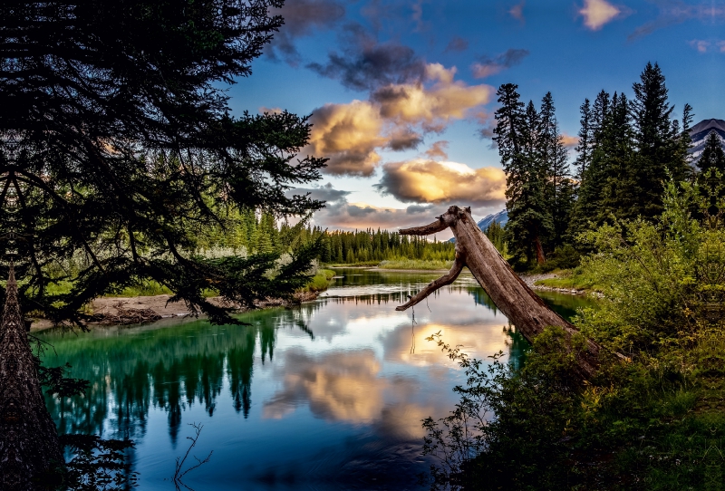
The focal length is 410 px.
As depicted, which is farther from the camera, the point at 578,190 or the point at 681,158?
the point at 578,190

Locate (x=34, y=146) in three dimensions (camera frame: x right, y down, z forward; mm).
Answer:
(-4159, -1260, 5266)

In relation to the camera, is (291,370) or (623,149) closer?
(291,370)

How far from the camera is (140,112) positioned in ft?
16.1

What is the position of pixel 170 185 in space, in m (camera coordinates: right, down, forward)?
(-2.52, -0.79, 5.45)

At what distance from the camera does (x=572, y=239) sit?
37.7m

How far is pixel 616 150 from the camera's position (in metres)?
31.5

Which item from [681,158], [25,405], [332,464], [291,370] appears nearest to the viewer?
[25,405]

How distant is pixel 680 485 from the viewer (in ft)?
11.4

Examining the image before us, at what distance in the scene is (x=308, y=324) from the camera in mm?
22188

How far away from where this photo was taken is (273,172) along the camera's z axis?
221 inches

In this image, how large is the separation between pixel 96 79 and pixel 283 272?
3.50 metres

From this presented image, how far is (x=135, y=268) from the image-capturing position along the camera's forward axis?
18.7 ft

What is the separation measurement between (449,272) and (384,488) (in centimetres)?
356

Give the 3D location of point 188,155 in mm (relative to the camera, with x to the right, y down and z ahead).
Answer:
(-2229, -1158, 5328)

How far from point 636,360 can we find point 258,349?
13955 millimetres

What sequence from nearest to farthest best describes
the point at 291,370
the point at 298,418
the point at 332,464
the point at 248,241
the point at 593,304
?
the point at 332,464
the point at 298,418
the point at 291,370
the point at 593,304
the point at 248,241

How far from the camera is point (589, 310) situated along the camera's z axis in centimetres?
682

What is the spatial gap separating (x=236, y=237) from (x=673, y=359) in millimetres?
47071

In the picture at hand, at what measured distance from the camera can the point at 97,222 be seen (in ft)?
18.4

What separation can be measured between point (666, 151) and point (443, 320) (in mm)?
18027

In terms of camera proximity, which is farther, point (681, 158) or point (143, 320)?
point (681, 158)

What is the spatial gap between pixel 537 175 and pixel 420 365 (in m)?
25.4
